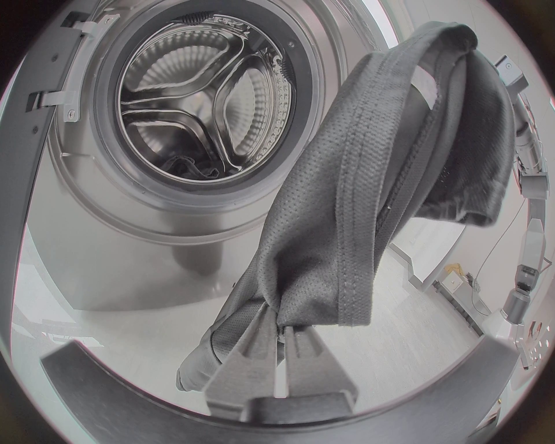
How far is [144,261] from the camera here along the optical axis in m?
0.196

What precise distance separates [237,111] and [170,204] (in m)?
0.387

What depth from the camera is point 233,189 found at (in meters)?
0.255

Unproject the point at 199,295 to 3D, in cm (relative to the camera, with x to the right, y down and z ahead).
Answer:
(-19.9, 18.8, 32.9)

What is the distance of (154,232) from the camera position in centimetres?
18.8

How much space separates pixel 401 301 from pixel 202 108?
4.886 ft

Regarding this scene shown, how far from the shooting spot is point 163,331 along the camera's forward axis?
0.797 ft

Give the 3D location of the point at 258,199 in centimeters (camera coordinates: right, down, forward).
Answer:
(-3.5, -4.0, 27.4)

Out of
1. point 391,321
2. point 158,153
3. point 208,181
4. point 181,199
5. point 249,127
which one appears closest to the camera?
point 181,199

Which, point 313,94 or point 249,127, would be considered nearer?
point 313,94

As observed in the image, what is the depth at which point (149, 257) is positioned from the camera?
0.649ft

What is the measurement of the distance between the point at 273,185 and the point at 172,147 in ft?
1.110

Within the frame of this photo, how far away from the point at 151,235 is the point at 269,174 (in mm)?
216

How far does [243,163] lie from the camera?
20.59 inches

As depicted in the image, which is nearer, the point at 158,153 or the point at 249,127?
the point at 158,153

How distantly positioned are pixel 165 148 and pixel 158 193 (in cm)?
29.6

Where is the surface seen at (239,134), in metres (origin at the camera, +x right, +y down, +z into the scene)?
(-0.130, -0.294, 0.456)

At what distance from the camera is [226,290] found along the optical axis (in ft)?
1.249

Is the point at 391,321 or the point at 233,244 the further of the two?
the point at 391,321

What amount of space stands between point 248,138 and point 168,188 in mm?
403

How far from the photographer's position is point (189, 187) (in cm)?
23.6

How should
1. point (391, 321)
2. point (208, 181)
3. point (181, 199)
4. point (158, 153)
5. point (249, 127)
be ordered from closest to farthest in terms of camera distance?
point (181, 199) < point (208, 181) < point (158, 153) < point (249, 127) < point (391, 321)

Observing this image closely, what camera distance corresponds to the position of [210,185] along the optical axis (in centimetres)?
25.9
